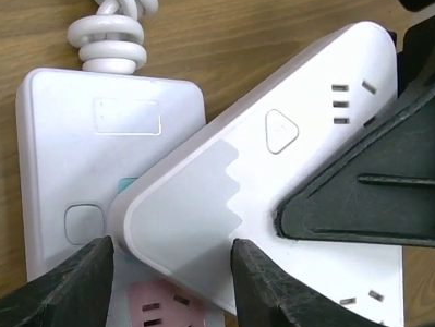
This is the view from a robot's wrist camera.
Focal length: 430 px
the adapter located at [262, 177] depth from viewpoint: 16.0 cm
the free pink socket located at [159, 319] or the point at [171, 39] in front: the free pink socket located at [159, 319]
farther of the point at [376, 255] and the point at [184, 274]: the point at [376, 255]
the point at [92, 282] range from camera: 11.5 cm
